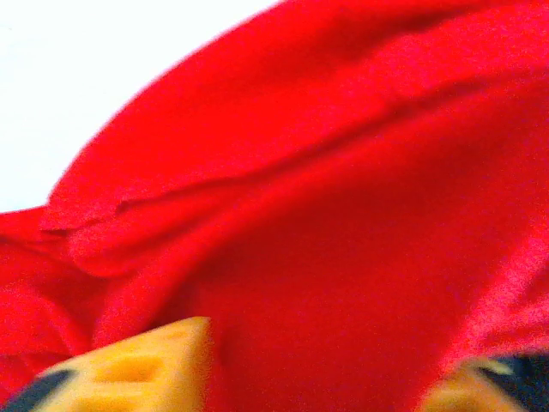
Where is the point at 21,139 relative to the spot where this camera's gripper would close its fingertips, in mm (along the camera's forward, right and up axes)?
(124, -163, 79)

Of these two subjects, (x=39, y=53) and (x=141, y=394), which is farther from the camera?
(x=39, y=53)

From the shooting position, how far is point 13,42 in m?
0.234

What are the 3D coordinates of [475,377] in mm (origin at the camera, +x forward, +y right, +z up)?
(61, 38, -31)

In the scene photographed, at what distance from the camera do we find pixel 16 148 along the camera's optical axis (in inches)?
8.46

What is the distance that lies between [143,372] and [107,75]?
0.791 feet

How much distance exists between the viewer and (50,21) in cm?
24.7

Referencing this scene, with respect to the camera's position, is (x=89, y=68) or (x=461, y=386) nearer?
(x=461, y=386)

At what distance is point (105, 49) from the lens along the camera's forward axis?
10.04 inches

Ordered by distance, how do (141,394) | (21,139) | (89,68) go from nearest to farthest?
(141,394), (21,139), (89,68)

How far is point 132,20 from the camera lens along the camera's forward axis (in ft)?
0.886

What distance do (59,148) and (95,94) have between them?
0.158 ft

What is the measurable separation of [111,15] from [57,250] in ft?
0.635

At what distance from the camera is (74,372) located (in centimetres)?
6.3

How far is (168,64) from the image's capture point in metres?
0.270

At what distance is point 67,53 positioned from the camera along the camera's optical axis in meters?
0.244

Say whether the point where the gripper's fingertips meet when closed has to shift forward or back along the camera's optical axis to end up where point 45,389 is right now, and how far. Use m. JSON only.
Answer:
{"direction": "back", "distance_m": 0.034}

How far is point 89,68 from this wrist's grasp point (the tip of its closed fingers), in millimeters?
246

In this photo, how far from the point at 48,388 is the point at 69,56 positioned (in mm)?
257

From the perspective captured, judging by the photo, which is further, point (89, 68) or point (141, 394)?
point (89, 68)

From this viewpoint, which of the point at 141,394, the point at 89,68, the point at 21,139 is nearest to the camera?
the point at 141,394

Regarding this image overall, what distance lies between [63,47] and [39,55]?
17 mm

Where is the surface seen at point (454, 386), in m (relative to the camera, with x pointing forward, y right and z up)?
(0.060, 0.033, -0.032)

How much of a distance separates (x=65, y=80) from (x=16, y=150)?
0.202ft

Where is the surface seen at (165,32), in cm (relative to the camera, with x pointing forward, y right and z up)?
(27.7, -8.6, 14.5)

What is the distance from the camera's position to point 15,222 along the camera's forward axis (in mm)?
200

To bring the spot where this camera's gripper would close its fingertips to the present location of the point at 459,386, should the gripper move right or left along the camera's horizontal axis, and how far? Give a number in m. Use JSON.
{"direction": "right", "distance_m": 0.033}
